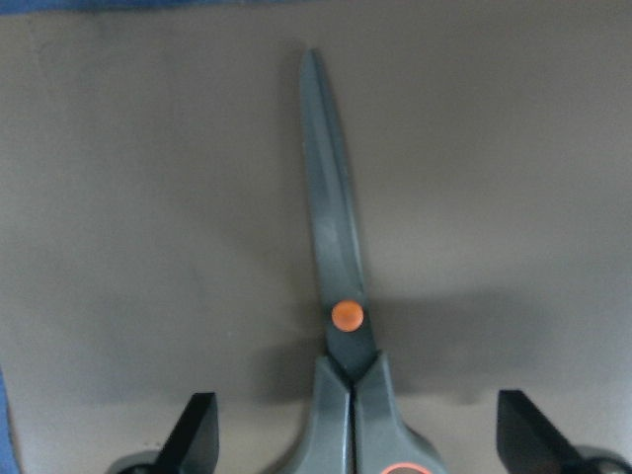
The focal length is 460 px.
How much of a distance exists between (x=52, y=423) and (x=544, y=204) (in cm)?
18.1

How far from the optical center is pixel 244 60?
13.4cm

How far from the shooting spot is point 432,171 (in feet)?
0.470

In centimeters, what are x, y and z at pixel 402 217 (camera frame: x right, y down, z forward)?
(2.6, -0.6, 14.6)

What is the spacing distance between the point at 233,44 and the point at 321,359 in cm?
10.2

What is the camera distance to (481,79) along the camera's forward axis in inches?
5.42

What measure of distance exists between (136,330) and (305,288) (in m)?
0.058

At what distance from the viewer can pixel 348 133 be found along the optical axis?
0.140 meters

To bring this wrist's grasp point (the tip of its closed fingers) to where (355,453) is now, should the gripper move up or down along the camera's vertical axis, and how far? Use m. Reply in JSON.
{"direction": "down", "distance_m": 0.020}

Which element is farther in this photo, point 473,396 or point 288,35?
point 473,396

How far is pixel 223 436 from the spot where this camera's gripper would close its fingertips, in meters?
0.047

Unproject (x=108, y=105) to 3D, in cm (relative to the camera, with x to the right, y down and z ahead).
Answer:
(-6.3, -3.9, 13.5)

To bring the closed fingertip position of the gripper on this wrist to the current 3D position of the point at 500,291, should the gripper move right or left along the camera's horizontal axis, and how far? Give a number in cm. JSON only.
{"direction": "right", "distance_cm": 4.8}

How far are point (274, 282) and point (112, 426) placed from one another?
7.7cm

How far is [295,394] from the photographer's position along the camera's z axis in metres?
0.158

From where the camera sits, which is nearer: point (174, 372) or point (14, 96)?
point (14, 96)

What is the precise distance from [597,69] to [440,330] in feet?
0.311

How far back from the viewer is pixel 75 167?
139 millimetres

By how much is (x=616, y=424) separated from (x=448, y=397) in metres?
0.064

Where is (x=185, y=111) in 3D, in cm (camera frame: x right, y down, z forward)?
(-4.0, -3.7, 13.7)

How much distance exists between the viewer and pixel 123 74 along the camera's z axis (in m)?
0.134

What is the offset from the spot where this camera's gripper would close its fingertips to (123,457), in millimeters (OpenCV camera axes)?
(-81, 20, 0)

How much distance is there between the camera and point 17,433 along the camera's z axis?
0.516 feet

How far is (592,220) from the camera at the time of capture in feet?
0.487

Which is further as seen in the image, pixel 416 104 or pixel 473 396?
pixel 473 396
